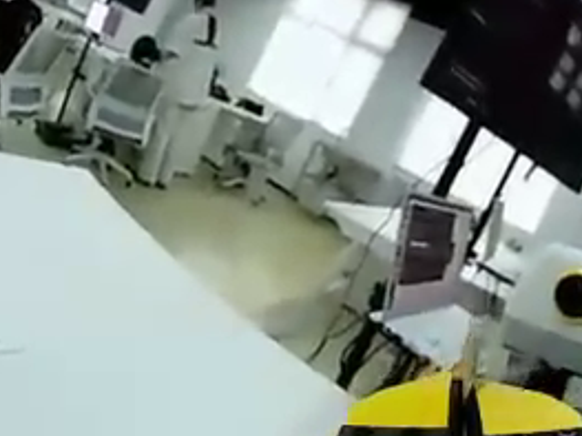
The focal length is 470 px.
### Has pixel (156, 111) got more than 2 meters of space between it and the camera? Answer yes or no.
yes

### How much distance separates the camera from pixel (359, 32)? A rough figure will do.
5.2 meters

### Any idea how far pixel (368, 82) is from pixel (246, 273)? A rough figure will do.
3.0 meters

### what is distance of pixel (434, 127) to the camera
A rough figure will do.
4.7 meters

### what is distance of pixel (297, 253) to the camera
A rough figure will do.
3.8 meters

